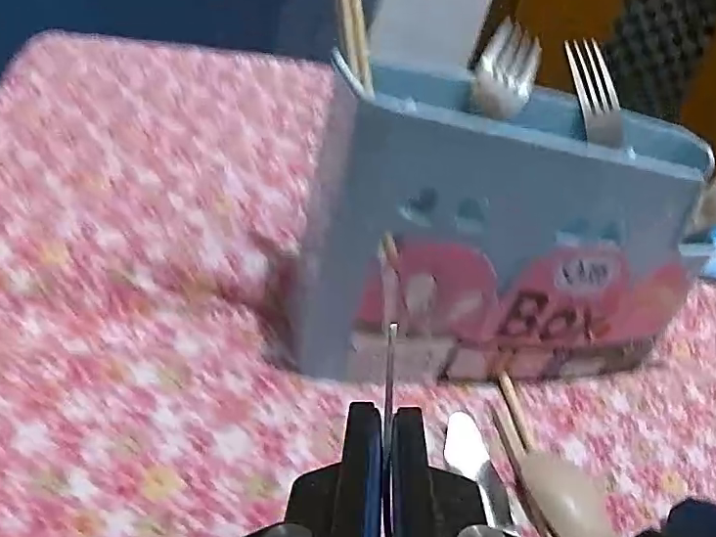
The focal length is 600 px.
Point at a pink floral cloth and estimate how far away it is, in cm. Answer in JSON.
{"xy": [56, 396], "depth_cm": 18.5}
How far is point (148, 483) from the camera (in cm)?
17.3
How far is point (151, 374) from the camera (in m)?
0.207
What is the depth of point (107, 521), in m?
0.158
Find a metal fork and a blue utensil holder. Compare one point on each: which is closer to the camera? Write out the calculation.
Metal fork: at (507, 69), depth ≈ 24.5 cm
Blue utensil holder: at (600, 220), depth ≈ 21.6 cm
Compare the depths: 21.6 < 24.5
Closer to the camera: blue utensil holder
